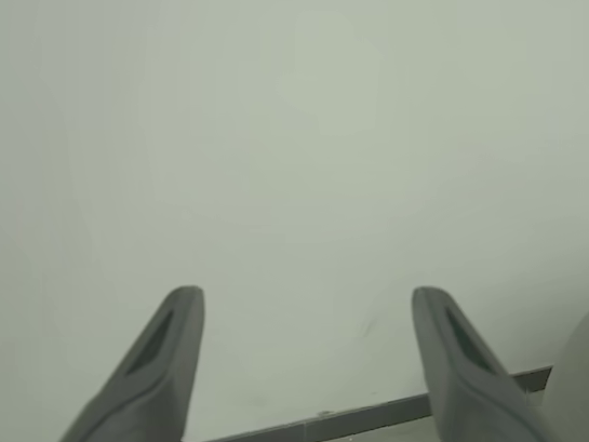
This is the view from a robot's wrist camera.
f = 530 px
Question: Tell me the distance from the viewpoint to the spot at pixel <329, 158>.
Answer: 666 mm.

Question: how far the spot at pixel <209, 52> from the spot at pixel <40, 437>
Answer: 533 mm.

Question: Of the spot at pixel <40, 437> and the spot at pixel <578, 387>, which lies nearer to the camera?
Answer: The spot at pixel <578, 387>.

